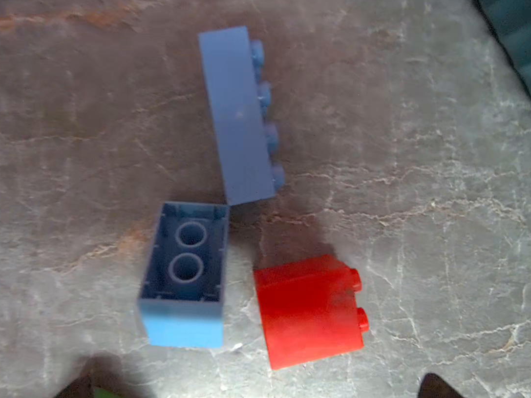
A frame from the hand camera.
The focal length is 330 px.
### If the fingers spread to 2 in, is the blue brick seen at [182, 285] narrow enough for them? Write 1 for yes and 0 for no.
1

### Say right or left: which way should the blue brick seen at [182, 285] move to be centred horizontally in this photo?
right

